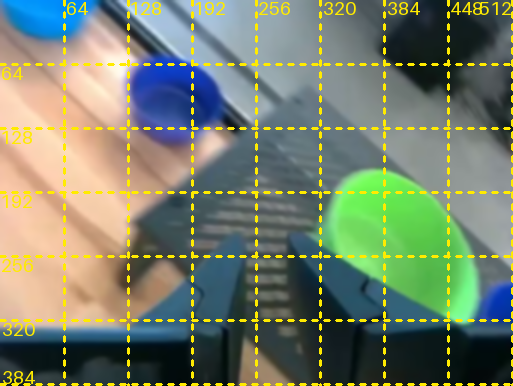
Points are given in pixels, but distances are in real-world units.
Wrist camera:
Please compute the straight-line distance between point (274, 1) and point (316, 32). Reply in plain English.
About 33.0 centimeters, straight-line.
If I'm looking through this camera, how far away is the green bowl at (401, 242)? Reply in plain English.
About 31.4 centimeters.
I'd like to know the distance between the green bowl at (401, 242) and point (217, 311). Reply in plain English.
Straight line: 28.2 centimeters.
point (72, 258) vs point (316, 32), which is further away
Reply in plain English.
Point (316, 32), I'd say.
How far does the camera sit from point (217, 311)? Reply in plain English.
Around 6.3 centimeters.
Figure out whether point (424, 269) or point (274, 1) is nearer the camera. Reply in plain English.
Closer: point (424, 269)
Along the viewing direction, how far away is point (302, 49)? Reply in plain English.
That's 221.1 centimeters.
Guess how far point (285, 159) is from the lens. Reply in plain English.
Depth: 31.3 centimeters.
